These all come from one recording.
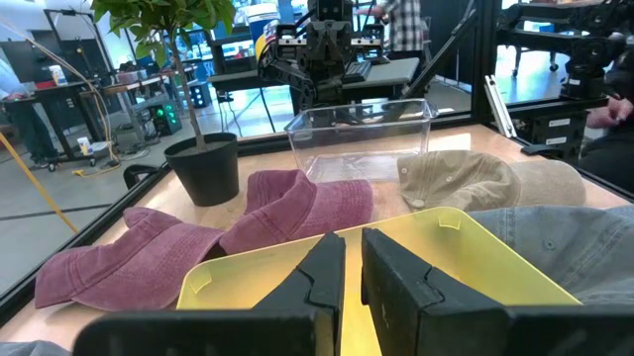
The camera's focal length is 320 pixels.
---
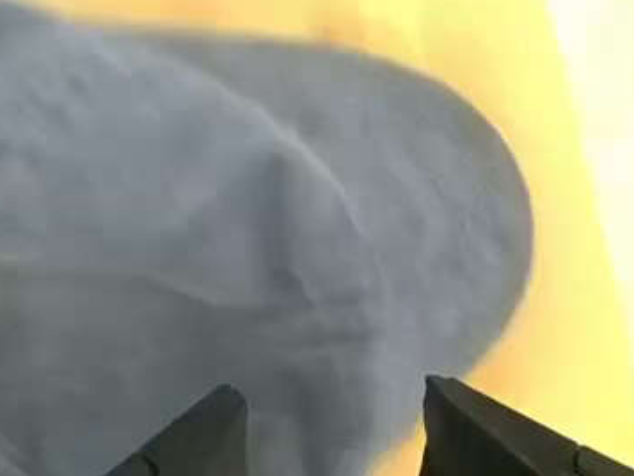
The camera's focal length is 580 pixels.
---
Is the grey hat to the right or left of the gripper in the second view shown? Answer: Left
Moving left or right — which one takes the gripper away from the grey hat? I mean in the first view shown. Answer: Left
